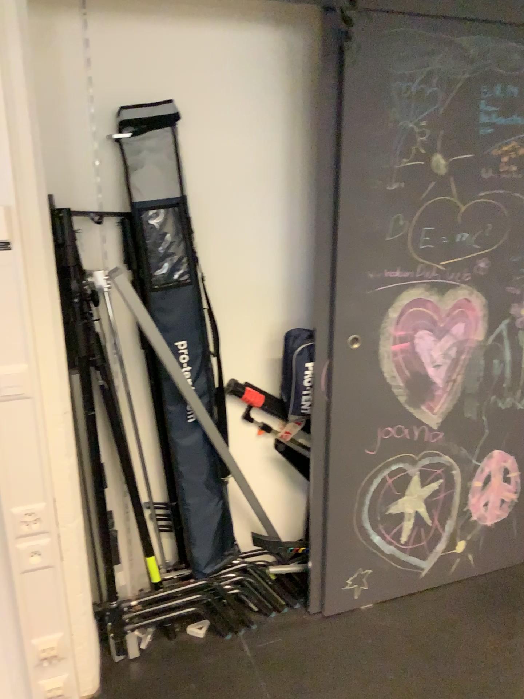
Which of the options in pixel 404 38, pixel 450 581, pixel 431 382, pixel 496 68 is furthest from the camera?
pixel 450 581

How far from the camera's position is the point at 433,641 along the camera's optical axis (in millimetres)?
2025

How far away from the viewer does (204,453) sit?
6.35 ft

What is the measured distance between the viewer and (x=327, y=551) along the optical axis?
82.7 inches

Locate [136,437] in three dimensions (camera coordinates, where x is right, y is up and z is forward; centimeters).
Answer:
(-43, -33, 201)

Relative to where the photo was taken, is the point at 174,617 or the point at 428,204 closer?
the point at 428,204

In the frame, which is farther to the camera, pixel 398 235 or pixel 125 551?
pixel 125 551

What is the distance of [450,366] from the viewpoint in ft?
6.69

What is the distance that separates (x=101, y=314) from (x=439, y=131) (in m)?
1.21

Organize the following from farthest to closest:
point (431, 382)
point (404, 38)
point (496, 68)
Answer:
point (431, 382) > point (496, 68) > point (404, 38)

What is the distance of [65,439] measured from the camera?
1.60 metres

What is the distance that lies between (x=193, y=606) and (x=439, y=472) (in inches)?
40.2

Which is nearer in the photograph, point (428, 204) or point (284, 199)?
point (428, 204)

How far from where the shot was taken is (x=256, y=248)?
200cm

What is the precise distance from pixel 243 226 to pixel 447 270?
2.30 feet

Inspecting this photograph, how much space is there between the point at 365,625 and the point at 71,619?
105 cm

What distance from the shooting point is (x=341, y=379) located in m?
1.91

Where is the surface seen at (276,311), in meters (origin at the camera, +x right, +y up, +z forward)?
(0.05, 0.11, 2.09)

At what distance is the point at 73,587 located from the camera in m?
1.68

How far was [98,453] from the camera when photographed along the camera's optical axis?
1.91 metres

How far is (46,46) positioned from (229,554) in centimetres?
177

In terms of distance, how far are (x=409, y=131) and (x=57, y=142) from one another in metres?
1.05

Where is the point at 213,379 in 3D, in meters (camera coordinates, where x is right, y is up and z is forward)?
(-0.17, -0.13, 2.01)
